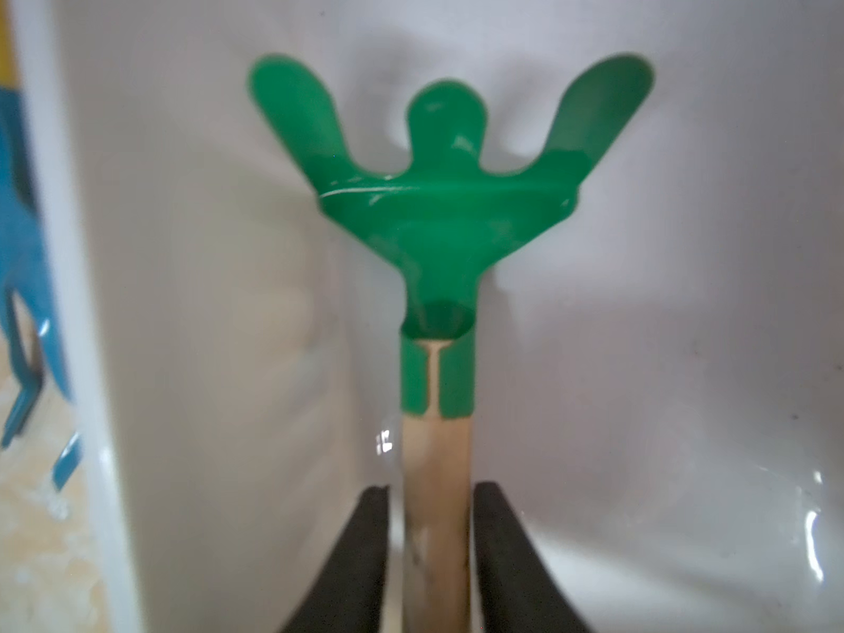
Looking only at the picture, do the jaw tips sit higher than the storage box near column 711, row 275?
no
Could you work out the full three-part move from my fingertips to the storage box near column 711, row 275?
right 7.3 cm, up 5.5 cm and forward 2.4 cm
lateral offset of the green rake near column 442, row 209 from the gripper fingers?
right 0.3 cm
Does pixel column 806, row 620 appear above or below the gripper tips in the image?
below
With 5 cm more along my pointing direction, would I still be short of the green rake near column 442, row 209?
no
